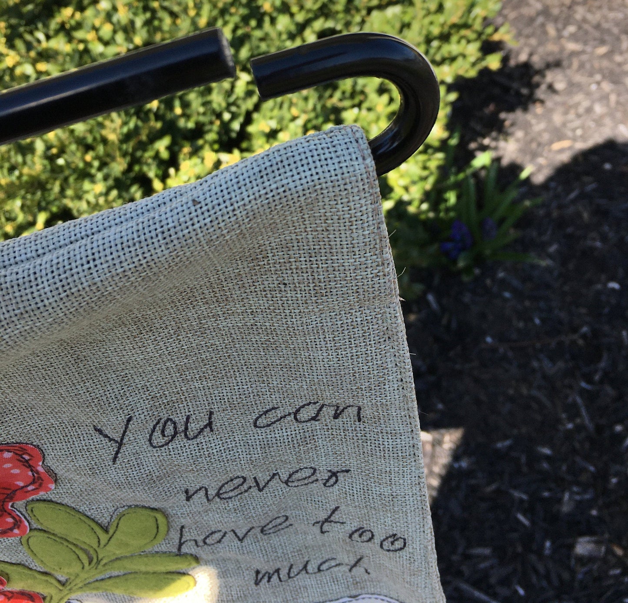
Q: distance the black metal rod near (356, 65) and the green leaf appliqué near (142, 584)
Measure in cm. No need to be exact. Reply in plain English.
A: It's about 18 centimetres.
Q: What is the distance between the camera and the green leaf appliqué near (142, 584)? Measure in cm. No need to be exact. Reply in plain English.
A: It's roughly 27 centimetres from the lens.
Q: How far from pixel (104, 362) is pixel (78, 158)? Measure in cm. No need to be exact. Reply in plain English.
A: Looks like 18 centimetres.
Q: how far is pixel (360, 281) from pixel (59, 505) in real life
Measure in cm. No need to be exact. Reply in plain English.
A: 12 centimetres
Q: I need to know which is nearer the camera, pixel (78, 158) or the black metal rod near (356, 65). Reply in plain English.
A: The black metal rod near (356, 65), it seems.
Q: Camera distance of pixel (59, 505)? Measure in cm. No need to be exact. Reply in plain English.
A: Around 24 centimetres.
Q: How much distance separates the camera from pixel (360, 281)? Measure in cm. No need to be exact. Reply in plain English.
A: It's 21 centimetres away.
Q: For this image, determine the depth of pixel (104, 362). Measure in cm. No need to be exact. Reply in plain English.
A: I'd estimate 21 centimetres.
